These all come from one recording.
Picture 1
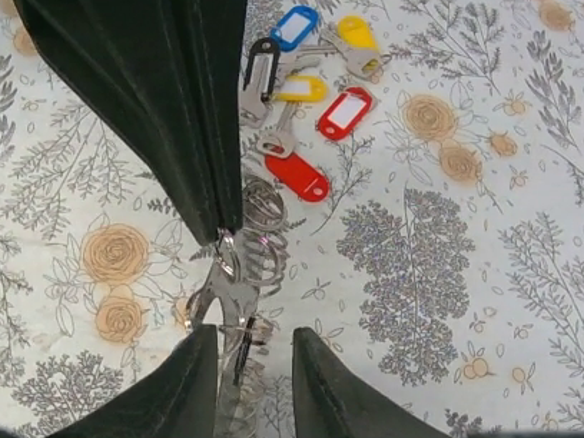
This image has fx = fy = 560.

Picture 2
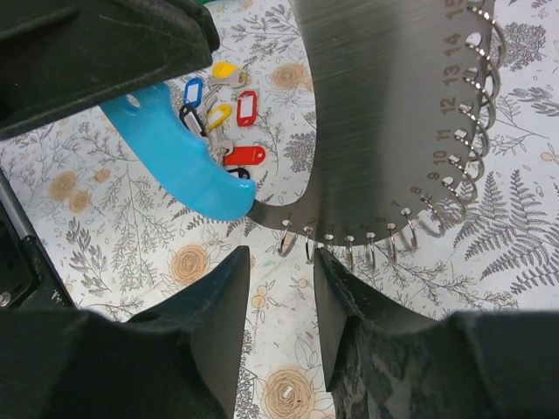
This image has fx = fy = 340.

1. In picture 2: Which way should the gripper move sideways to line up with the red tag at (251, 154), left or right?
left
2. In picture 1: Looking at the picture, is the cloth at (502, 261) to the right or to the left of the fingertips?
right
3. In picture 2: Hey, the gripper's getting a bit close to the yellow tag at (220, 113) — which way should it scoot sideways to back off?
right
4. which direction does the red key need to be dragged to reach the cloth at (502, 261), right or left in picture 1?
right
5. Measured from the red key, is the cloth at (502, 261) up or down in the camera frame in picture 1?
down
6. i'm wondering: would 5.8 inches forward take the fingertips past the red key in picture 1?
nope
